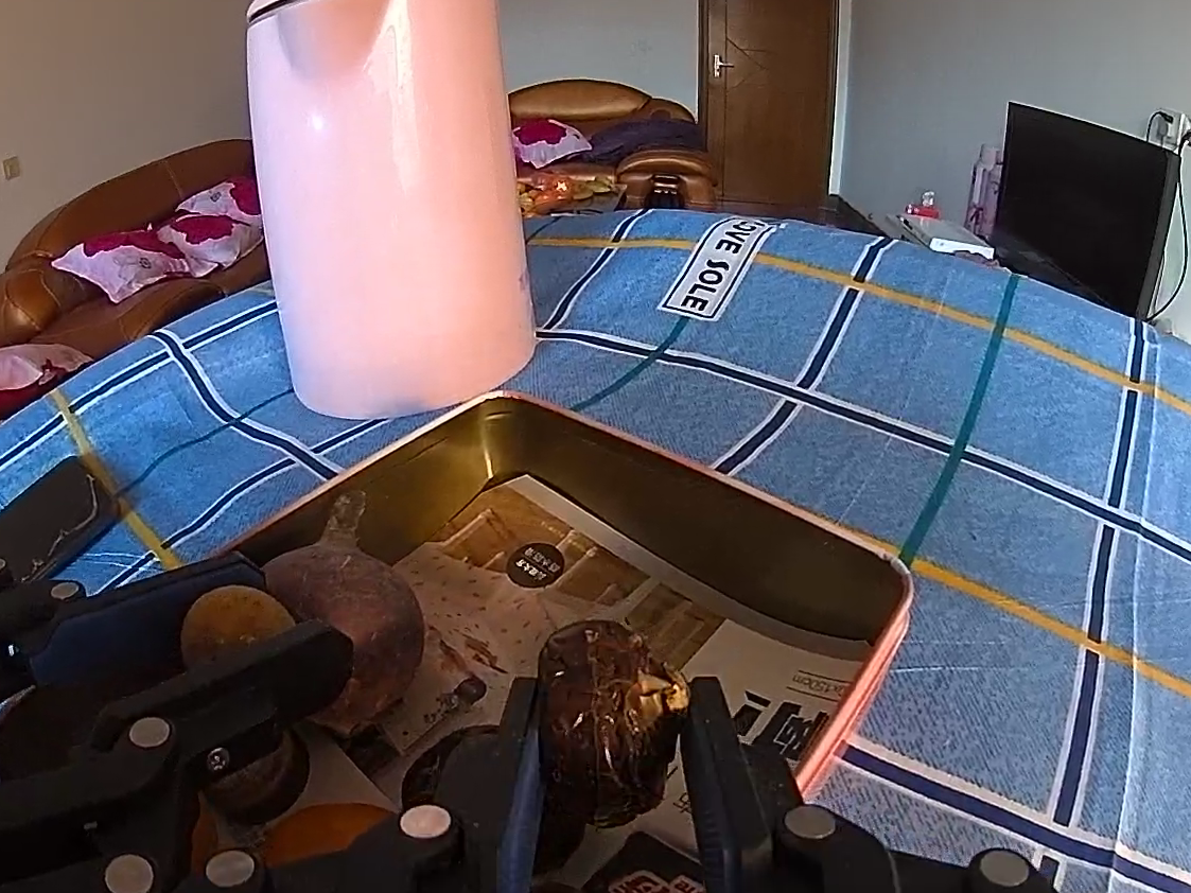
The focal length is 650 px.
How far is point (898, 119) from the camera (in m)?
2.615
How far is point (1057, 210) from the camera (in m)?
1.291
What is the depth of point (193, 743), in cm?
8.4
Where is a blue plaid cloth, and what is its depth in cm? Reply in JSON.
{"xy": [1105, 638], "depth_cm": 17.7}
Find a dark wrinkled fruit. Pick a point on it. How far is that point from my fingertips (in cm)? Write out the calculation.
Where the fingertips would meet: pixel (615, 708), depth ≈ 12.9 cm
Dark wrinkled fruit: pixel (615, 705), depth ≈ 10.2 cm
Forward = object depth - fingertip depth = 10.2 - 12.9 = -2.7 cm
Right of the fingertips ≈ 0.0 cm
Down from the fingertips ≈ -0.8 cm
Total distance = √(forward² + right² + down²) = √((-2.7)² + 0.0² + (-0.8)²) = 2.8 cm
